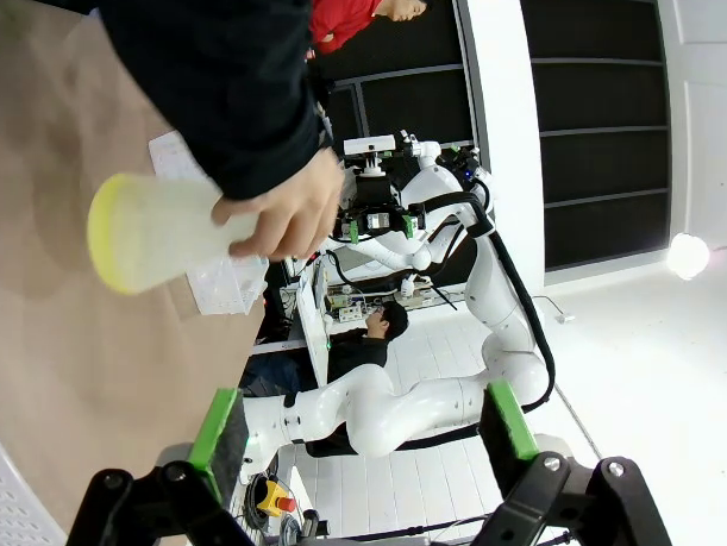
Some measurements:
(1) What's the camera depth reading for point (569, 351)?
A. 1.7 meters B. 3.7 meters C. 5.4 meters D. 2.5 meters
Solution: B. 3.7 meters
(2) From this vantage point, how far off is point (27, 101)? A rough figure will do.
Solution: 0.3 meters
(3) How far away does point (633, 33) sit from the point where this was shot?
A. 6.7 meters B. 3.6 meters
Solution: B. 3.6 meters
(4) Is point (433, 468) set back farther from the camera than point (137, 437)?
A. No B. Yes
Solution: B. Yes
